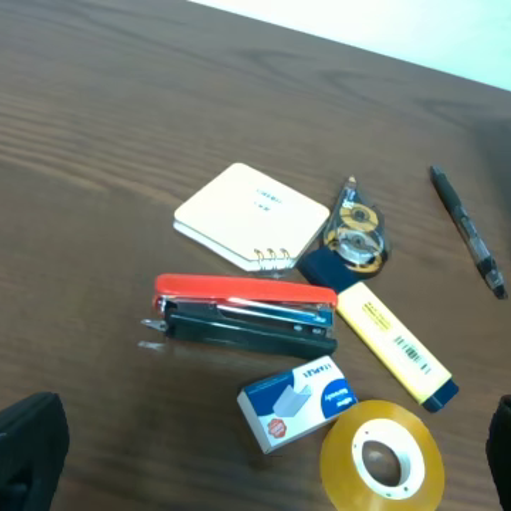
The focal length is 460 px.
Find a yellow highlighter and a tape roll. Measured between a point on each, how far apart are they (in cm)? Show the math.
Yellow highlighter: pixel (415, 366), depth ≈ 25.2 cm
Tape roll: pixel (376, 420), depth ≈ 22.1 cm
Offset across the image ≈ 3.3 cm
Depth offset = 25.2 - 22.1 = 3.1 cm
Distance = sqrt(offset across the image^2 + depth offset^2) = sqrt(3.3^2 + 3.1^2) = 4.5 cm
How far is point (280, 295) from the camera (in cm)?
25.5
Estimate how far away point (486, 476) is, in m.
0.235
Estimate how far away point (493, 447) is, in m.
0.094
